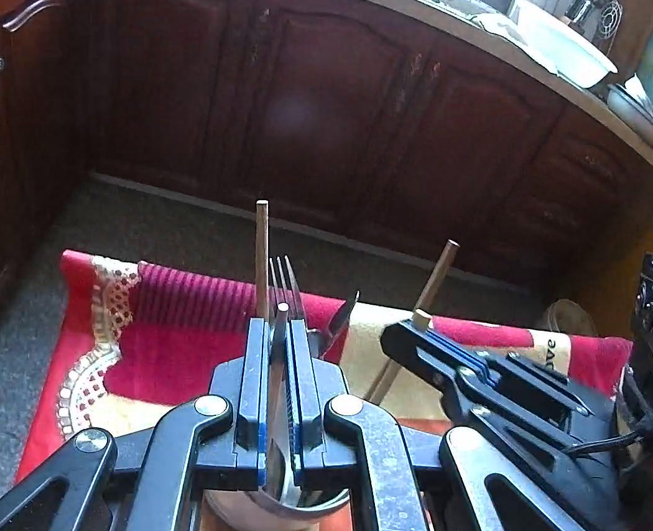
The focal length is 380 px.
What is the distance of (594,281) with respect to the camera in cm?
117.0

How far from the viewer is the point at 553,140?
896 mm

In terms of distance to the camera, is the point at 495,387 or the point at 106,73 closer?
the point at 495,387

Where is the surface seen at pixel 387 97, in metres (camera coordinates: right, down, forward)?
(0.156, -0.401, 0.857)

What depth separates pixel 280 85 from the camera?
2.764 feet

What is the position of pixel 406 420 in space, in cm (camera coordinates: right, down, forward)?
(8.5, 15.9, 36.7)

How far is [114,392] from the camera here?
0.949 feet

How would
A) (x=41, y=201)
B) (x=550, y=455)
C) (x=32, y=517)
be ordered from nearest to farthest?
(x=32, y=517) < (x=550, y=455) < (x=41, y=201)

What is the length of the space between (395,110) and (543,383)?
844 millimetres

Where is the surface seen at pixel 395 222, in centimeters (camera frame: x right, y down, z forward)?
(21.2, -12.7, 115.0)

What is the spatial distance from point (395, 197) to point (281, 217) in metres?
0.35

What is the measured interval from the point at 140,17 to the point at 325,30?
44.0 cm

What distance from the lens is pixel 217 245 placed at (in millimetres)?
1074

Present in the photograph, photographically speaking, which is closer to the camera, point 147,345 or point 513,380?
point 513,380

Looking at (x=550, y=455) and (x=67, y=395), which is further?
(x=67, y=395)

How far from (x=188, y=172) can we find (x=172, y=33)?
422 millimetres

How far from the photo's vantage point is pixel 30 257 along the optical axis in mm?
786

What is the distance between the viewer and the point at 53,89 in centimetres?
64.5

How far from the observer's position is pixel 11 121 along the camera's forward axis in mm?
527

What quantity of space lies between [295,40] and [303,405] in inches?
33.86

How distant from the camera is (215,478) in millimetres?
68

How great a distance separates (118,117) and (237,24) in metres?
0.43

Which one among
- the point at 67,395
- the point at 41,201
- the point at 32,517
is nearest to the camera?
the point at 32,517
